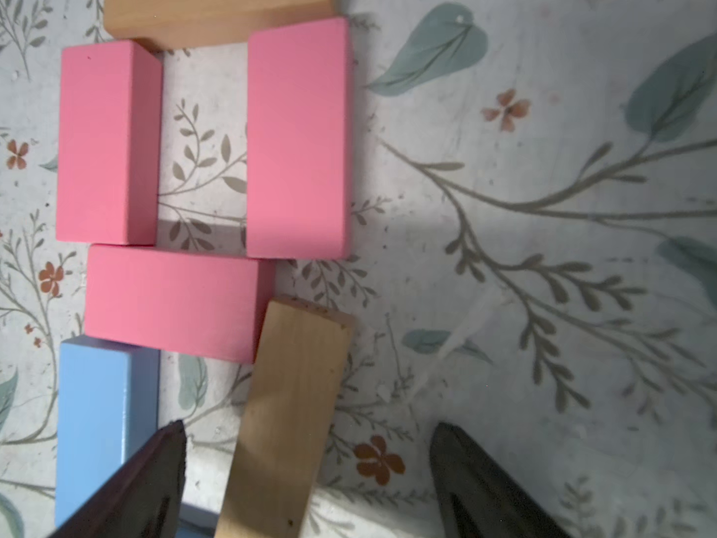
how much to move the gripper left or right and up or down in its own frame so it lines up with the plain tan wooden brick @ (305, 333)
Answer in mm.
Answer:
The gripper should go 3 millimetres left and 30 millimetres up.
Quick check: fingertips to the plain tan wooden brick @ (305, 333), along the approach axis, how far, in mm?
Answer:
About 10 millimetres along the axis.
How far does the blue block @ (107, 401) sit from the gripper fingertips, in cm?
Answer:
About 6.8 centimetres.
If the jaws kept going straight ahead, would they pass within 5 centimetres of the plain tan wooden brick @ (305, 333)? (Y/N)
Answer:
Y
